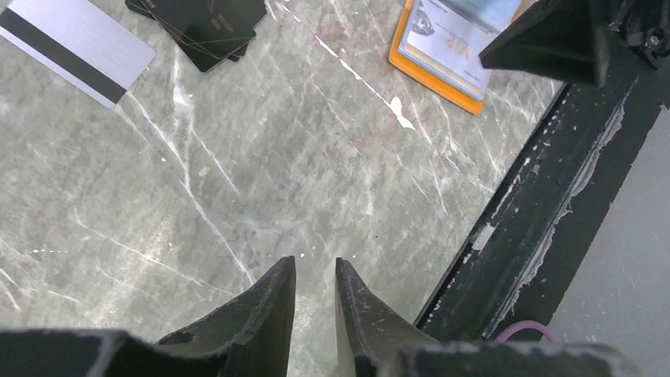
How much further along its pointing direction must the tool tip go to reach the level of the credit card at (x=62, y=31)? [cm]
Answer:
18.6 centimeters
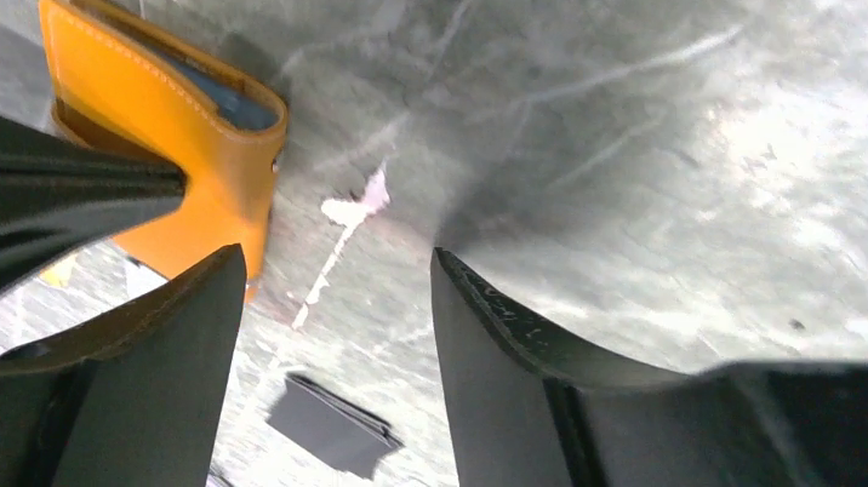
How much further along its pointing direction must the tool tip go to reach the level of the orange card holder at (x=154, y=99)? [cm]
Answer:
2.7 centimeters
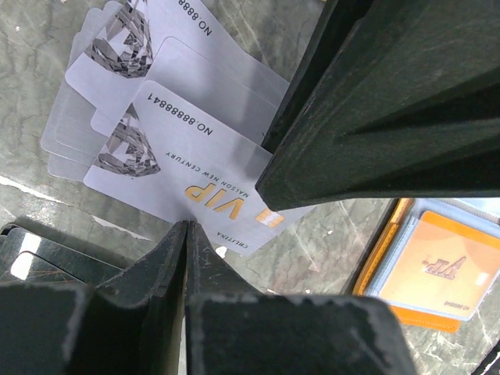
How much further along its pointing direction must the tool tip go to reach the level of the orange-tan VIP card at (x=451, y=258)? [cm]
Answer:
1.2 centimeters
